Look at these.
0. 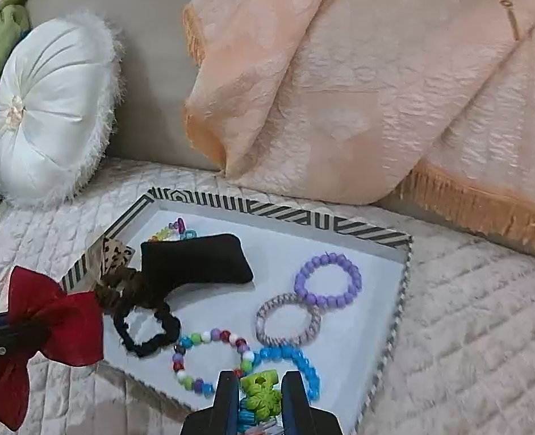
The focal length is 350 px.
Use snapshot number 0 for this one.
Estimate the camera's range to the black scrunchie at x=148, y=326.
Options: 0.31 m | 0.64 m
0.31 m

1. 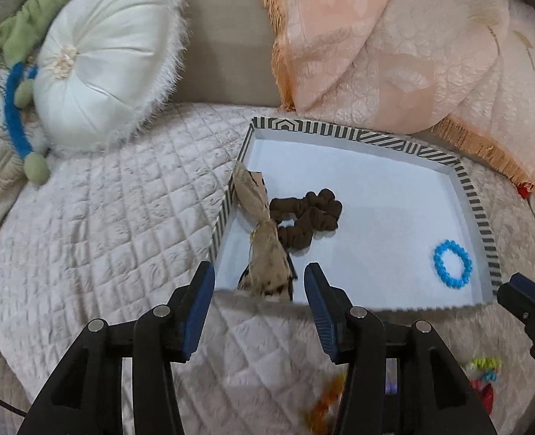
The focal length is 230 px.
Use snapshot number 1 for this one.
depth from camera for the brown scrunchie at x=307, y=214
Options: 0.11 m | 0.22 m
0.22 m

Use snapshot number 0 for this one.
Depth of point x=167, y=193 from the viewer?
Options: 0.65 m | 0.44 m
0.44 m

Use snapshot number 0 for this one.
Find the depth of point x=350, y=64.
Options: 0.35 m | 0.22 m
0.35 m

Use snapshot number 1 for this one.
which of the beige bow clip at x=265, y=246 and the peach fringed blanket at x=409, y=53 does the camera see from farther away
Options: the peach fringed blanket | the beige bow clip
the peach fringed blanket

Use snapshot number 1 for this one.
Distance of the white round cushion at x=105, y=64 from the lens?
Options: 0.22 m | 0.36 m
0.22 m

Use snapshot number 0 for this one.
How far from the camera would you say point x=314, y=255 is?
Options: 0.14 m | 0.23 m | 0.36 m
0.36 m

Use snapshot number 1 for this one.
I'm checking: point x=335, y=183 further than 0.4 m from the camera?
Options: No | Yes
No

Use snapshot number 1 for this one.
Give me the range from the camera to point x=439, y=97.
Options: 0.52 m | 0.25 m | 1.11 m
0.25 m

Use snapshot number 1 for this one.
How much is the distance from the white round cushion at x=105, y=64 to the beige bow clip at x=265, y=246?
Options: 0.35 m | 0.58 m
0.35 m

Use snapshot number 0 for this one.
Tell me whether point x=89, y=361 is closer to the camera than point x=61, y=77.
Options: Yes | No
Yes

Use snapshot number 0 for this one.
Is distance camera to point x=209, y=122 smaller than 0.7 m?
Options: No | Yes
Yes

